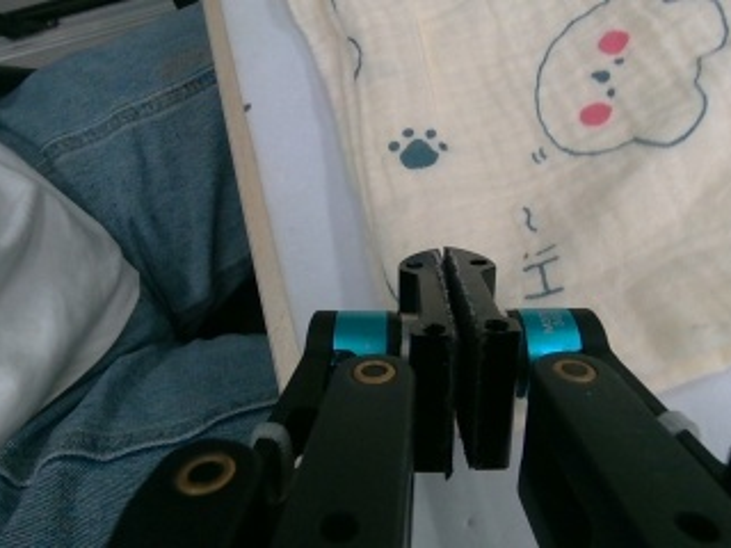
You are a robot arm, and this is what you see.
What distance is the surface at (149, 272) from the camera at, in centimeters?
roughly 31.1 centimeters

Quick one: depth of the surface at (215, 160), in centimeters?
roughly 31.3 centimeters

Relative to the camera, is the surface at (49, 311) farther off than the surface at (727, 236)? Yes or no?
yes

